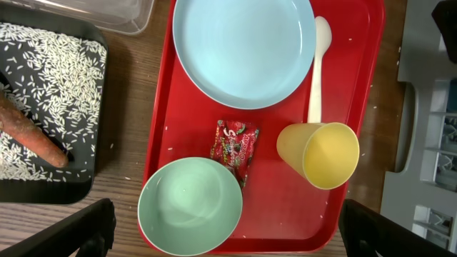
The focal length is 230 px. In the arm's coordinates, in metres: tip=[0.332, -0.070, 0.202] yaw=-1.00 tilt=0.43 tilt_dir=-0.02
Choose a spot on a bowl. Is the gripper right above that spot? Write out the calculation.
Bowl: pixel (191, 199)
Where the gripper would land: (187, 138)
Error right in the image ≈ 0.004 m
Error up in the image ≈ -0.082 m
Image right, in the arm's axes = (cos(yaw), sin(yaw)) = (cos(-1.00), sin(-1.00)) = (0.540, -0.841)
Image up, in the arm's axes = (-sin(yaw), cos(yaw)) = (0.841, 0.540)
Move = error right × image right + error up × image up = 0.004 × (0.540, -0.841) + (-0.082) × (0.841, 0.540) = (-0.067, -0.048) m
Goal = tip + move = (0.332, -0.070) + (-0.067, -0.048) = (0.265, -0.118) m
Length of the move = √((-0.067)² + (-0.048)²) = 0.082 m
Lined up (within 0.02 m)? 0.082 ≥ 0.02, so no
